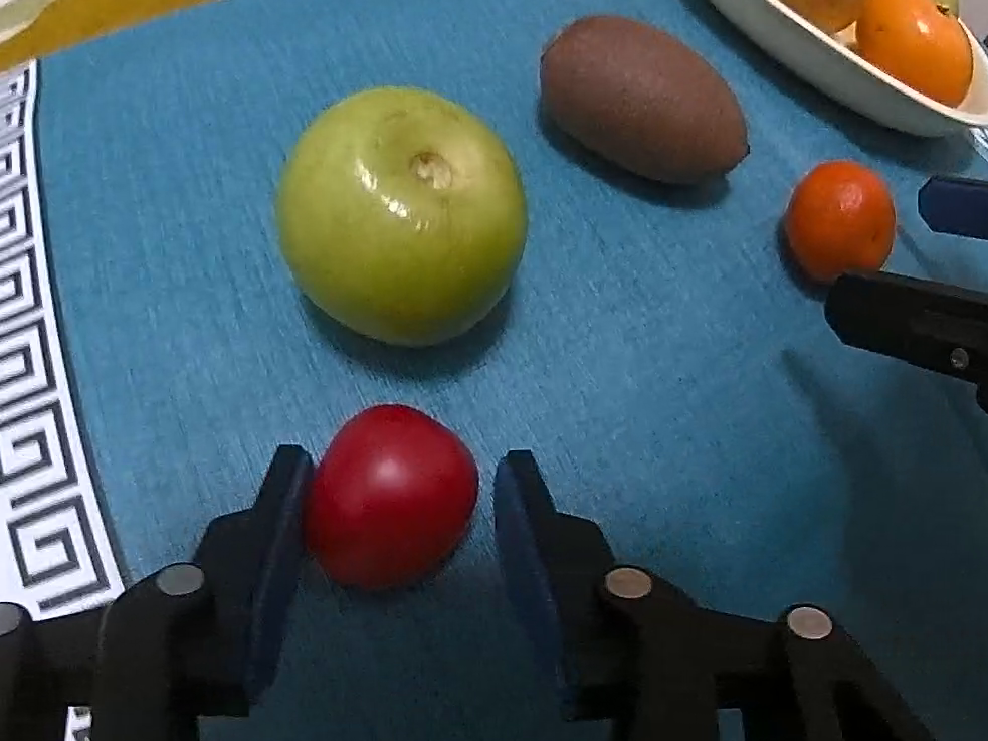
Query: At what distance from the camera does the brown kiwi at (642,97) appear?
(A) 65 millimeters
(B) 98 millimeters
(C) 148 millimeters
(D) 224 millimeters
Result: C
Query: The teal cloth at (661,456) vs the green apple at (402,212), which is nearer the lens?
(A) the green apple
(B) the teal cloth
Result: A
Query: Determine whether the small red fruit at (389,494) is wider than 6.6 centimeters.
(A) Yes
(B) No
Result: B
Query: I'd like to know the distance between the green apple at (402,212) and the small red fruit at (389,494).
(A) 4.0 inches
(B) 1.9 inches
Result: B
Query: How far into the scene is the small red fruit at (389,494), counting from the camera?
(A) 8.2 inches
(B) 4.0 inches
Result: B
